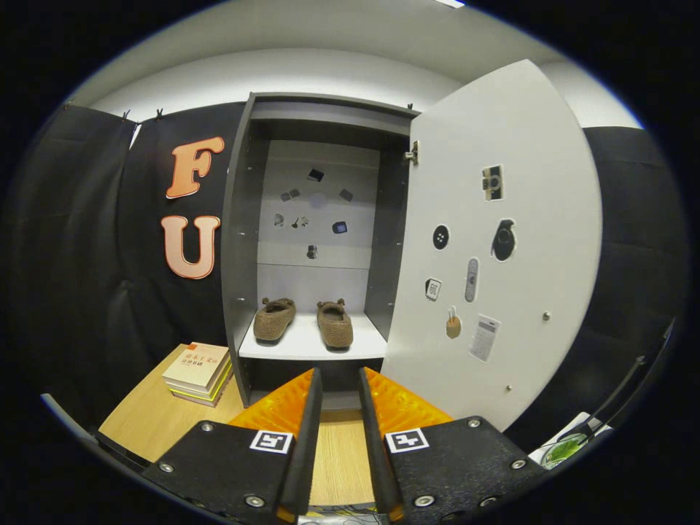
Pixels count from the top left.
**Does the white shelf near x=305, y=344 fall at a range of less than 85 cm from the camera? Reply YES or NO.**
YES

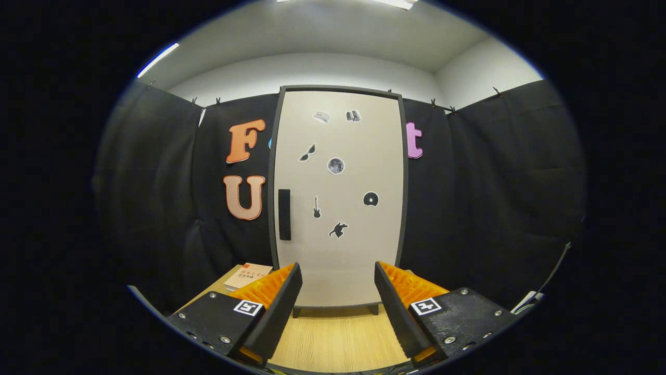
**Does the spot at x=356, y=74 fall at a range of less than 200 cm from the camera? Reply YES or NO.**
YES

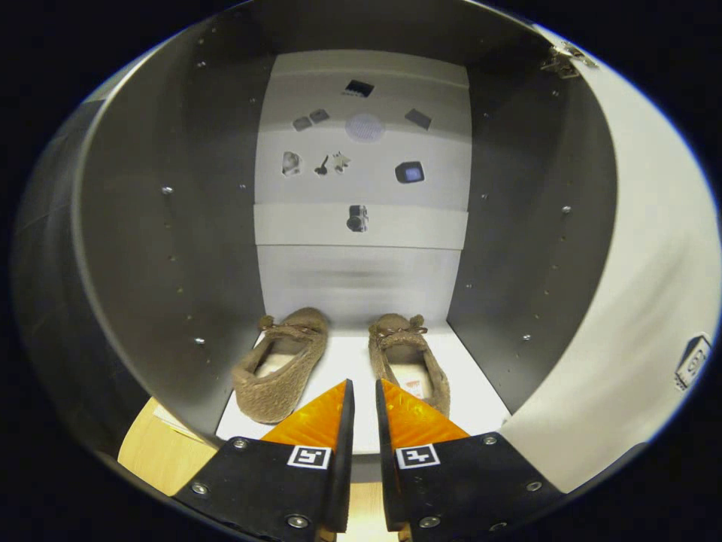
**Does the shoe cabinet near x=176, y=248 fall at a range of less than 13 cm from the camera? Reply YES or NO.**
NO

